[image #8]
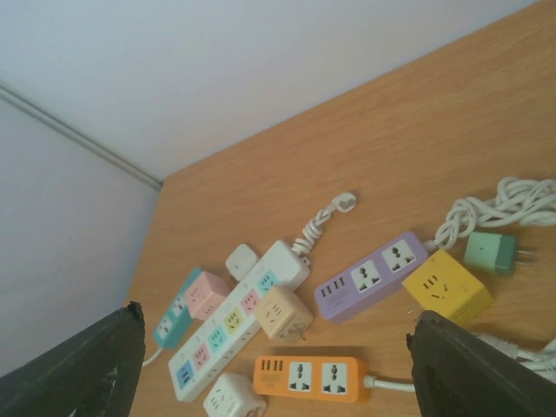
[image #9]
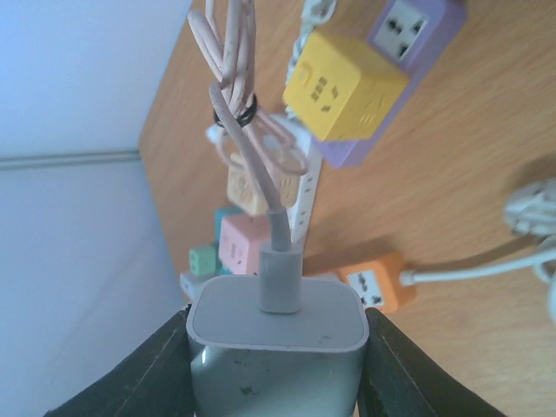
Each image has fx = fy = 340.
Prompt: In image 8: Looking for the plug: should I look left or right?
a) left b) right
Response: b

